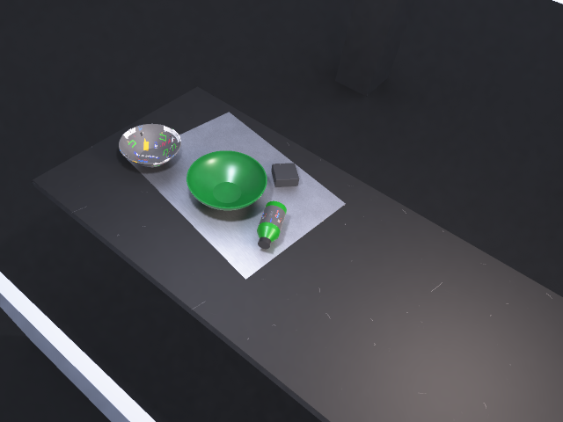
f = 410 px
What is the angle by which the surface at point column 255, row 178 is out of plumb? 48°
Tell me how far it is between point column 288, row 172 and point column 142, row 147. 418 mm
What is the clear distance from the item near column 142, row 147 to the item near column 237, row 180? 56 mm
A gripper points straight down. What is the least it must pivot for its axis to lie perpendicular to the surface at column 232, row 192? 0°
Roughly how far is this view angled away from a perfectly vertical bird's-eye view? 40°
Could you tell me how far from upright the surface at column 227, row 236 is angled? 90°
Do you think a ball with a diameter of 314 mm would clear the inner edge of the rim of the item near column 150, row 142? no
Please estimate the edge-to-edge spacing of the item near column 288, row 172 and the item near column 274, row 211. 95 mm
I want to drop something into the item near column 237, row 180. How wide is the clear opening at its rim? 198 mm
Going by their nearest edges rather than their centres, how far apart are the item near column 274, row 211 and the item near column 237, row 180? 23 mm
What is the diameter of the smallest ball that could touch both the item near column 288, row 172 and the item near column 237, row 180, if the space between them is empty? 39 mm
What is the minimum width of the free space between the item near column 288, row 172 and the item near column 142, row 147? 252 mm
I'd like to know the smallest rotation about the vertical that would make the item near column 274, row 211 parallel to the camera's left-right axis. 76°
